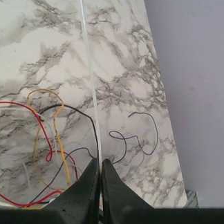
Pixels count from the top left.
Question: What distance separates the thin straight white strip at column 87, row 45 from the camera? Answer in millimeters.
Answer: 511 mm.

Question: I'd like to know the distance between the thin straight white strip at column 87, row 45 and the surface at column 41, row 48. Answer in millimeters.
Answer: 116 mm.

Question: What's the camera's distance to the surface at column 75, row 25? Answer in millimeters.
Answer: 498 mm.

